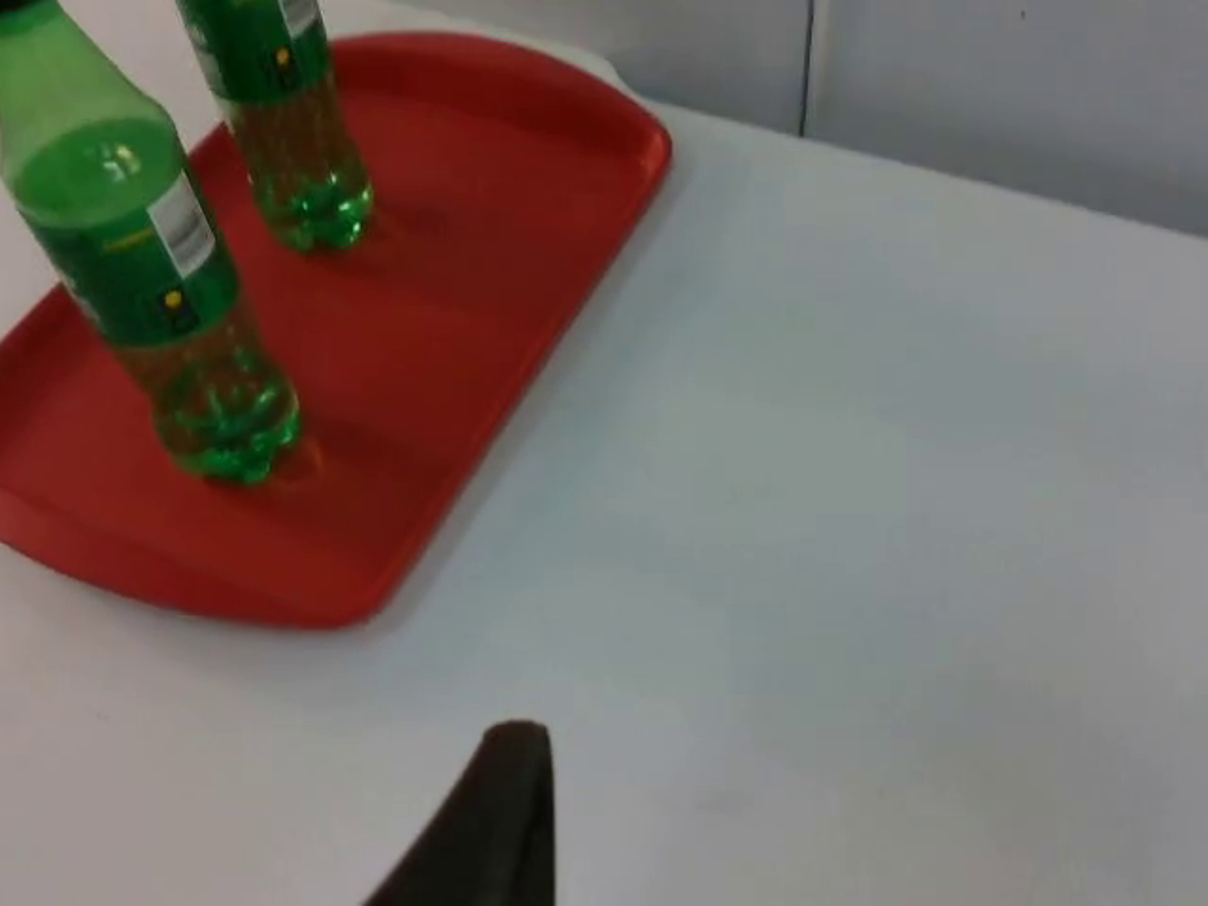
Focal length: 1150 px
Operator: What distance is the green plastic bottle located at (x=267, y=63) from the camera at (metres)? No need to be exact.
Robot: 0.52
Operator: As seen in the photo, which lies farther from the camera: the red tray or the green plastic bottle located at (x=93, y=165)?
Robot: red tray
